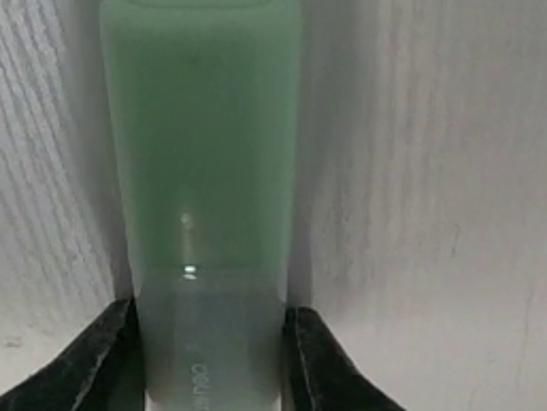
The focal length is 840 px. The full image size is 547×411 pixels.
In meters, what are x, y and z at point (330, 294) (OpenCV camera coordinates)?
(0.010, 0.016, 0.149)

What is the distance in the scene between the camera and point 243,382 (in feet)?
0.470

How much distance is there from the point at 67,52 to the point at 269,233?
0.128ft

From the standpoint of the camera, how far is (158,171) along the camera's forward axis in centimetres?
11.5

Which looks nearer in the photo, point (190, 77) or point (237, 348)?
point (190, 77)

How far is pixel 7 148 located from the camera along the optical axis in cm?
12.6

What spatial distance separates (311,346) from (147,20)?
0.166ft

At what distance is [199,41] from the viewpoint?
0.342 feet

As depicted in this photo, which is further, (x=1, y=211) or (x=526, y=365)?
(x=526, y=365)

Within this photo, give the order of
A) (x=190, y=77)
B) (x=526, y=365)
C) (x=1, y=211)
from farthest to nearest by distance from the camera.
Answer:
1. (x=526, y=365)
2. (x=1, y=211)
3. (x=190, y=77)

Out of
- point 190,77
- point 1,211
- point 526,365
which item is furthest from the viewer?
point 526,365

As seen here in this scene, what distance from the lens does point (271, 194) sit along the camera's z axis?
12.1cm

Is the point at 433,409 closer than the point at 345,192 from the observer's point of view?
No

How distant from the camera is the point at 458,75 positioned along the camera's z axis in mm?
122

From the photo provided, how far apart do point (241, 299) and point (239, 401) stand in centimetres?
2.4

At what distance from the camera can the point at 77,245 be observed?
139mm

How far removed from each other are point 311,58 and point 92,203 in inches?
1.67

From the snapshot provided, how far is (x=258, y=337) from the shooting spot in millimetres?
138

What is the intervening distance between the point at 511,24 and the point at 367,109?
0.023m

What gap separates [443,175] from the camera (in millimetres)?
133

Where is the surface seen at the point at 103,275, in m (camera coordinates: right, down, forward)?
(-0.029, 0.012, 0.143)

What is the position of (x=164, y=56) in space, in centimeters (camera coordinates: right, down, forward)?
(-1.4, -1.9, 10.5)

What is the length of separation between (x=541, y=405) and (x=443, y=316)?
0.122ft
